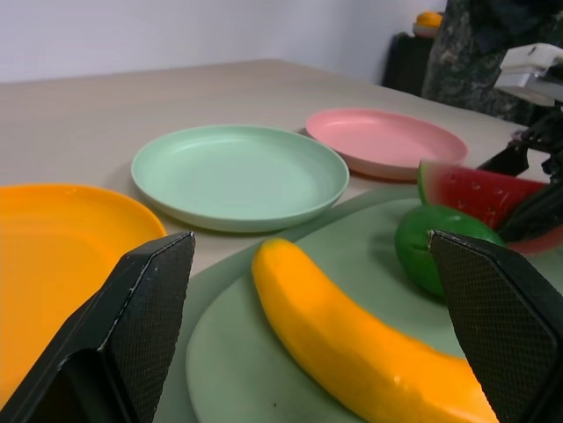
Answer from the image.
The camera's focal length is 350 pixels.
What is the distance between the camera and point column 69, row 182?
Around 0.313 m
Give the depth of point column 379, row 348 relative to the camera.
Around 0.144 m
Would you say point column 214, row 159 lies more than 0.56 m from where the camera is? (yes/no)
No
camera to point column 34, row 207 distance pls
Around 0.262 m
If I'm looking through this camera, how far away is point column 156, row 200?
Around 0.254 m
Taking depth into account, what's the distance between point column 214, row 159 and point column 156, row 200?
Around 0.129 m
